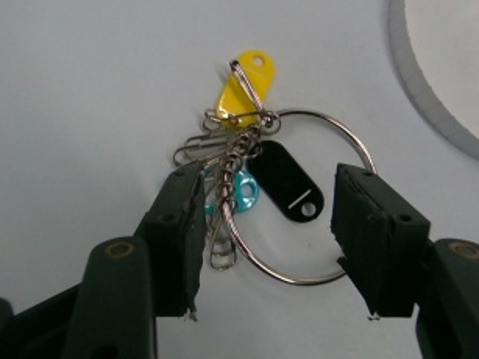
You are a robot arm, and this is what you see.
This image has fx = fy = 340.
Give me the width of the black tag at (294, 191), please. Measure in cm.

2.0 cm

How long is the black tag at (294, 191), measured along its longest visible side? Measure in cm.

4.2 cm

